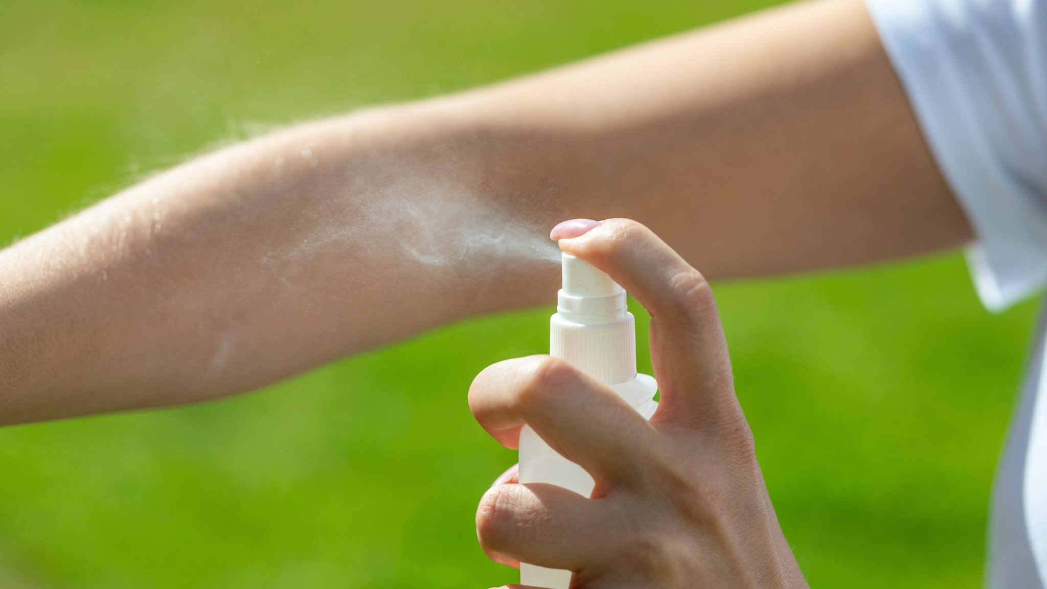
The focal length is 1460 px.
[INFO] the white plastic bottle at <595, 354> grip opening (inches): 1.4
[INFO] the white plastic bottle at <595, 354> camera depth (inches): 17.8
